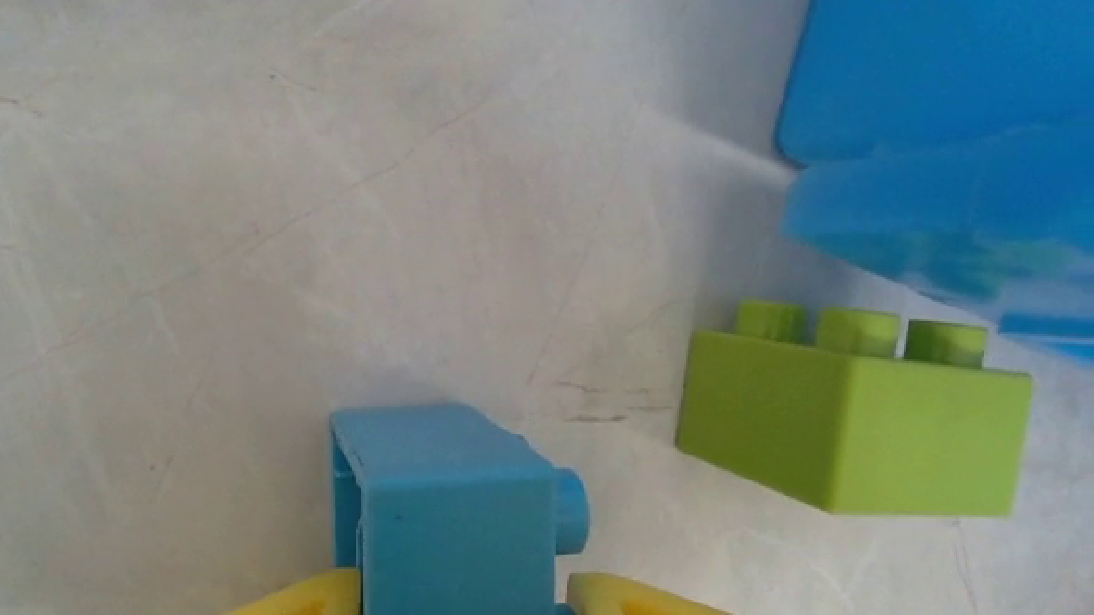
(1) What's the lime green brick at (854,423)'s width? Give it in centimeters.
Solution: 2.5 centimeters
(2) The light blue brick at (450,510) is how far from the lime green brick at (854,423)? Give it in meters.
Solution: 0.051 meters
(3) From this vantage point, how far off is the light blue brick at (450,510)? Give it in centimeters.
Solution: 7.2 centimeters
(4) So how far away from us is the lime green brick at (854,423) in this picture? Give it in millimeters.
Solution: 89 millimeters
